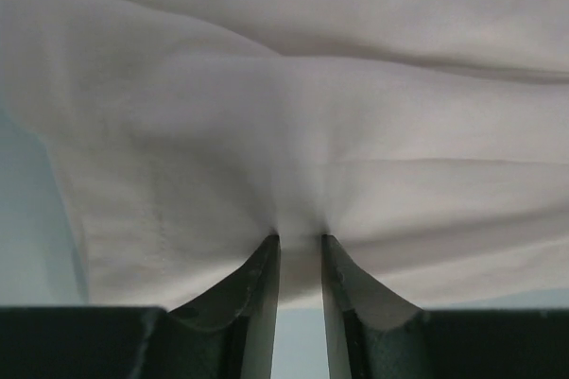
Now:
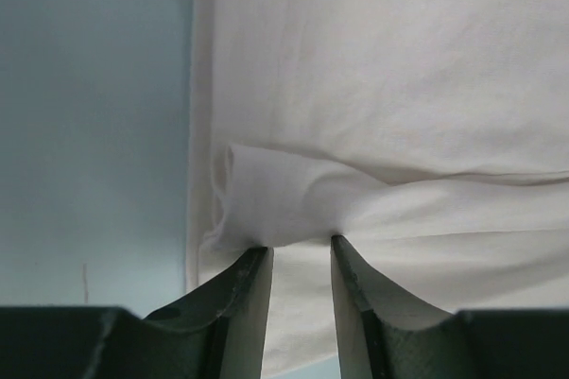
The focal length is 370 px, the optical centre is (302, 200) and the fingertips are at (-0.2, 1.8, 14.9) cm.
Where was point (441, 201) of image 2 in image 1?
[413, 102]
